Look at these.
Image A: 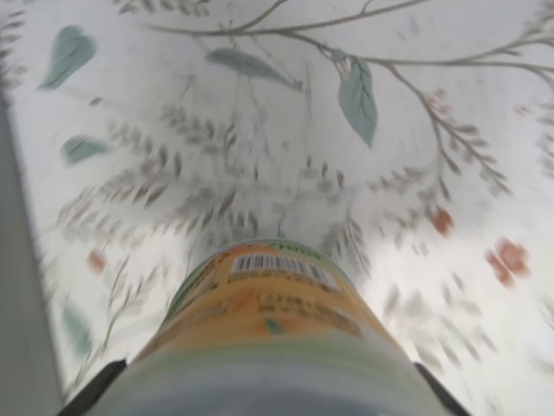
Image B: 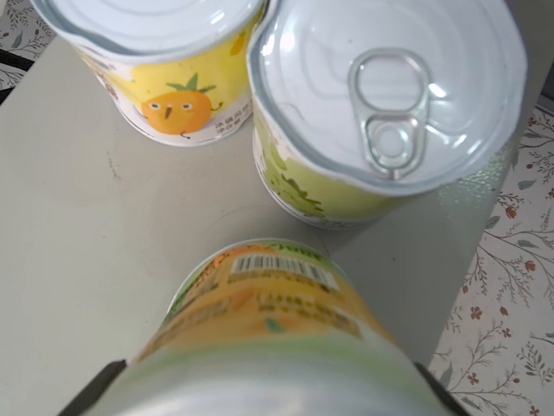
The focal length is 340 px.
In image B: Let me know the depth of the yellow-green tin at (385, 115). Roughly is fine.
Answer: That's 9 cm.
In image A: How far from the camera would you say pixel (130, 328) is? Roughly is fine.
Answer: 16 cm.
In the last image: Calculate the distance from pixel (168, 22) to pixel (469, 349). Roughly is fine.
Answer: approx 54 cm
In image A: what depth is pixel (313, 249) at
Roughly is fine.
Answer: Maybe 15 cm.
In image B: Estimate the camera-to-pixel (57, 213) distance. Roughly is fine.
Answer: Depth: 14 cm.
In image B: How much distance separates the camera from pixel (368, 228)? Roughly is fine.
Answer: Approximately 15 cm.
